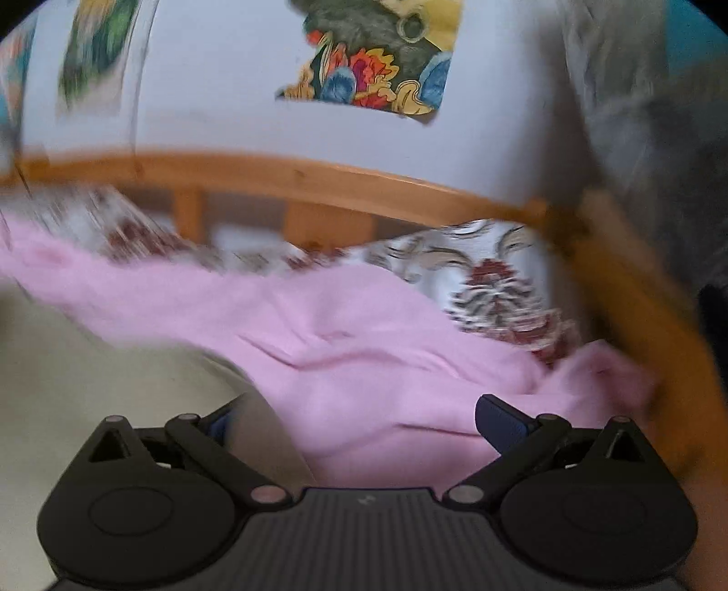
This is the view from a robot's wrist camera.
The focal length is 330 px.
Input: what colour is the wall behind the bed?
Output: white, slightly bluish
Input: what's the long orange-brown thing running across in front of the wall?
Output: It's a wooden rail, which looks like part of a bed frame.
Input: depth from camera for pixel (346, 412)
Output: 21.1 cm
Input: Estimate the distance between the camera and pixel (460, 200).
Output: 39.7 cm
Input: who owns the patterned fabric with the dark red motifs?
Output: can't tell from the photo
Input: hey which is further back, pixel (329, 292) or pixel (204, 537)
Output: pixel (329, 292)
